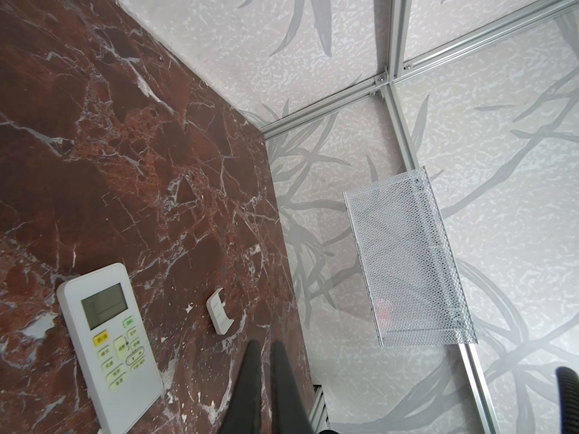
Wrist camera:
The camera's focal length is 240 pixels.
Input: Give me the range from the camera to the point at x=498, y=153. (in millimeters)
Output: 612 millimeters
Input: What depth does the camera see the point at x=102, y=176 at? (in millimeters)
Output: 241 millimeters
Input: How far from the camera would you say the point at x=231, y=371 is? (in millimeters)
Output: 363 millimeters
Input: Can you estimate how far the point at x=231, y=371 is from the point at x=507, y=198? (in millimeters)
Output: 680 millimeters
Input: Pick the nearer of the point at x=552, y=291 and the point at x=252, y=14.
Output: the point at x=252, y=14
